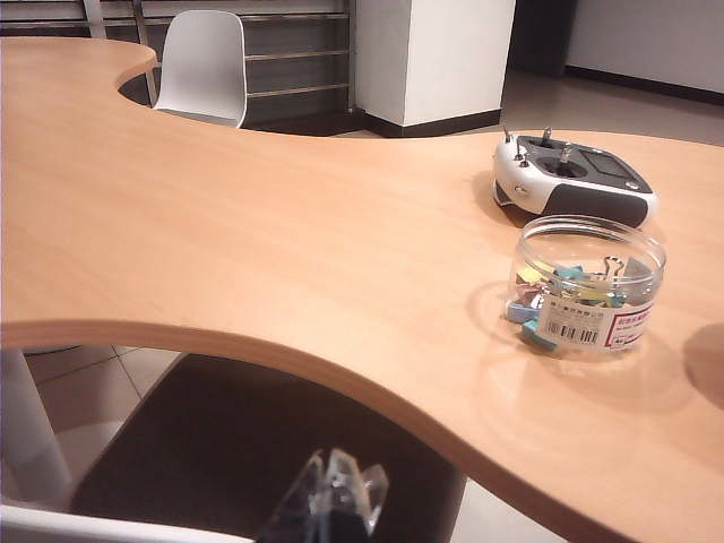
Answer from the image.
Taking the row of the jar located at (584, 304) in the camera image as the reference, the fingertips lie below it.
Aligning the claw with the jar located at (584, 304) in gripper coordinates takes 14.7 cm right and 10.4 cm down.
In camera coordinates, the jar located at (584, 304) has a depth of 33.9 cm.
